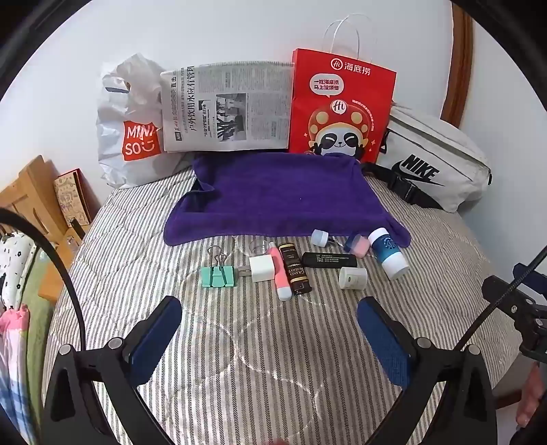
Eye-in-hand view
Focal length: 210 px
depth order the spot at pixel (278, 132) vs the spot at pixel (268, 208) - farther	spot at pixel (278, 132)
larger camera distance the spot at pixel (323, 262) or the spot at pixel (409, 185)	spot at pixel (409, 185)
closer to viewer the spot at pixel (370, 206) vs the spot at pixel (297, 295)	spot at pixel (297, 295)
